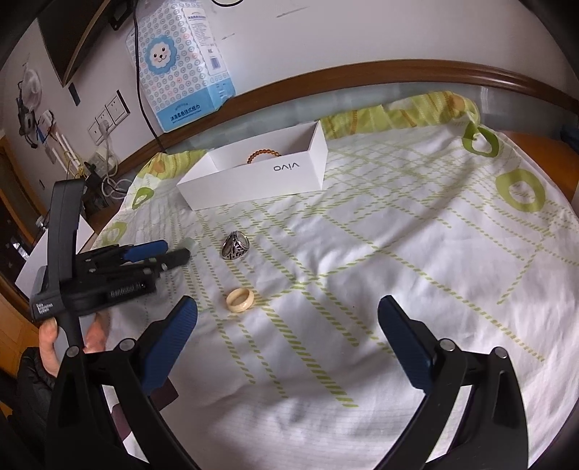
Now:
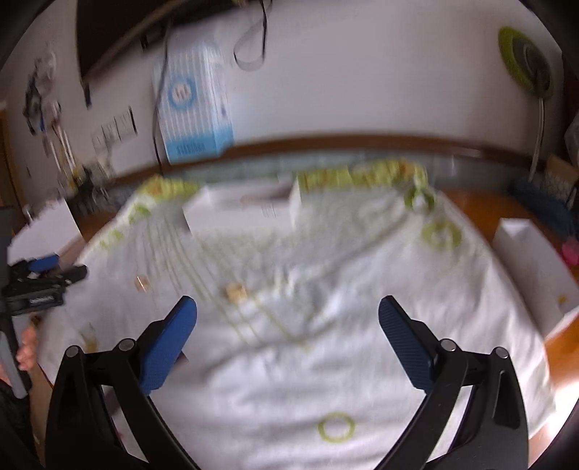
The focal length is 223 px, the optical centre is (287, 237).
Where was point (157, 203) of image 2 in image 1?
[161, 182]
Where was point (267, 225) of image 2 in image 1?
[285, 187]
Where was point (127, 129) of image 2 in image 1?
[120, 113]
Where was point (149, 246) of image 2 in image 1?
[149, 236]
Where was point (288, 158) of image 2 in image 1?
[305, 102]
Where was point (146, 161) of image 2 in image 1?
[146, 139]
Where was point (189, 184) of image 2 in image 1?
[194, 153]
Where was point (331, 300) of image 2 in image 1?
hidden
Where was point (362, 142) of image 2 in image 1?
[394, 72]
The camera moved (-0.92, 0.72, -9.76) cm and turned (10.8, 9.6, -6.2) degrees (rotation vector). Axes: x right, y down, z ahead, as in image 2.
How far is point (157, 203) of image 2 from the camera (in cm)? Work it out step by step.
In image 1: (161, 182)
Lens distortion: too large to triangulate
Estimated depth ≈ 51.1 cm
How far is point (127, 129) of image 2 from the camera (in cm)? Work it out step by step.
In image 1: (120, 113)
Lens distortion: too large to triangulate
Estimated depth ≈ 50.4 cm
